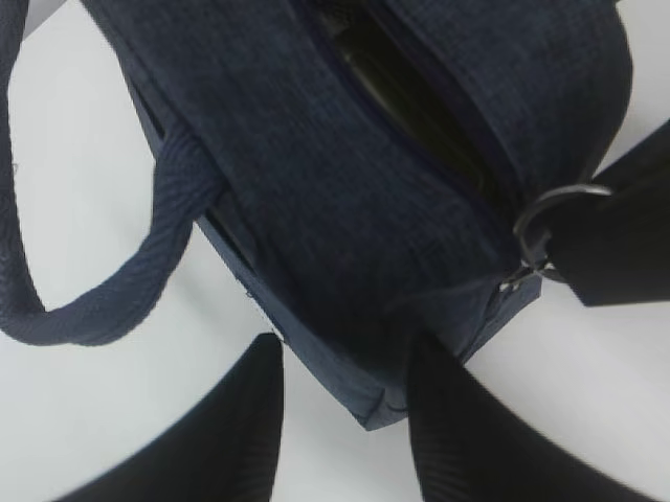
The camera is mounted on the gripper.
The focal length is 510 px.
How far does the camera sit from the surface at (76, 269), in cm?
Looks like 32.1 centimeters.
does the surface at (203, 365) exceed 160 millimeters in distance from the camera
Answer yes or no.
Yes
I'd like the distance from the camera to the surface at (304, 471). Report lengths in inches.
Estimated at 10.3 inches.
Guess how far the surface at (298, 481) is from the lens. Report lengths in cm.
It's about 26.0 centimeters away.
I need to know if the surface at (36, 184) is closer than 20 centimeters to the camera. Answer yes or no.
No
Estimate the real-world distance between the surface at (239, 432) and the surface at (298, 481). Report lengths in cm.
Straight line: 20.6 centimeters.
